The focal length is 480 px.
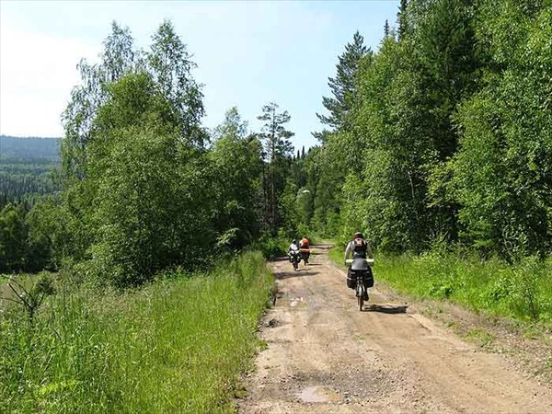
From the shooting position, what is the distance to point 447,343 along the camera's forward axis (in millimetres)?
8672

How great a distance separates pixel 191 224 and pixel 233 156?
17381 millimetres

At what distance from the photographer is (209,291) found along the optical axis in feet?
43.4

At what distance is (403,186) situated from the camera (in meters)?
24.1

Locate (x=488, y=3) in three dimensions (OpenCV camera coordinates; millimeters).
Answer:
(10459, -10007, 23328)

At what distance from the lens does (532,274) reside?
1098 cm

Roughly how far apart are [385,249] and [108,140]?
54.9 ft

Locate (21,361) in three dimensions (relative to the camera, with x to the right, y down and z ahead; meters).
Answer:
(-3.43, 2.08, 6.40)

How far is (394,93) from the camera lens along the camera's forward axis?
2436cm

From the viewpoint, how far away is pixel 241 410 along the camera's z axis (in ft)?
19.2

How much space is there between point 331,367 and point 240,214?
3334 centimetres

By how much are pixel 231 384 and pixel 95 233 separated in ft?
63.3

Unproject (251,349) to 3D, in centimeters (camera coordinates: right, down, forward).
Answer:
(-45, 260, 868)

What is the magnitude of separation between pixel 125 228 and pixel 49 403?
643 inches

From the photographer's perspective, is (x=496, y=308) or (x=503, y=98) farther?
(x=503, y=98)

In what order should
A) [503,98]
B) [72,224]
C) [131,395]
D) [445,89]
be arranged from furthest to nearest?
[72,224]
[445,89]
[503,98]
[131,395]

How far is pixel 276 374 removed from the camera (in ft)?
23.9

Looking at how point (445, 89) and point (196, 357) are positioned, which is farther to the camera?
point (445, 89)

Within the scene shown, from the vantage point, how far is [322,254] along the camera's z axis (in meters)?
42.1

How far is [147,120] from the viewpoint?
1057 inches

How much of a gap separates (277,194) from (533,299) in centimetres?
4783

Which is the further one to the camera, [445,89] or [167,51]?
[167,51]

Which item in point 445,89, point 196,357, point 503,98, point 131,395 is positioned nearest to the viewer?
point 131,395
